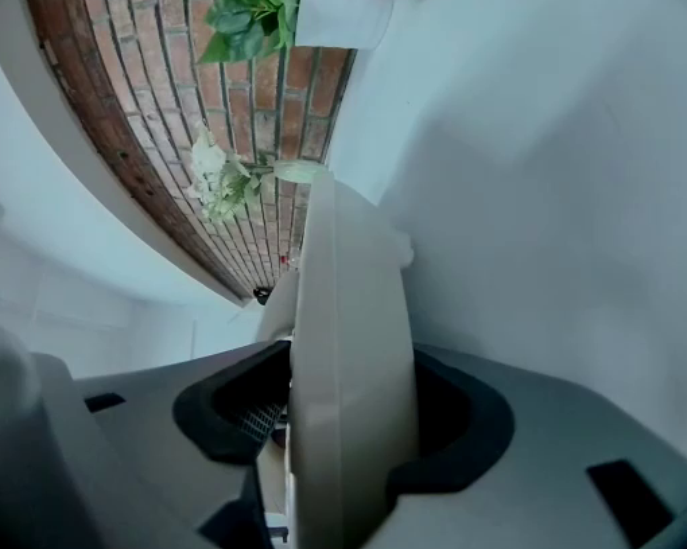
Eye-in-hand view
**How far is the telephone seen at (x=345, y=359) from where the picture was taken?**
About 7.3 centimeters.

**Which sits in front relative to the camera, the surface at (x=198, y=333) or the surface at (x=364, y=140)?**
The surface at (x=364, y=140) is the nearer one.

**In this picture, how far from the camera is the surface at (x=248, y=256)?**
118.7 centimeters from the camera.

**Under 230 centimeters from the camera, the surface at (x=239, y=271)?**
yes

**Work out how far the surface at (x=395, y=73) is from the camera's viewpoint.**
That's 12.8 centimeters.

**Looking at this photo, what's the depth of the surface at (x=416, y=133)?**
Maybe 11.5 centimeters.

**Looking at this photo, what's the depth of the surface at (x=264, y=217)?**
Somewhere near 77.2 centimeters.

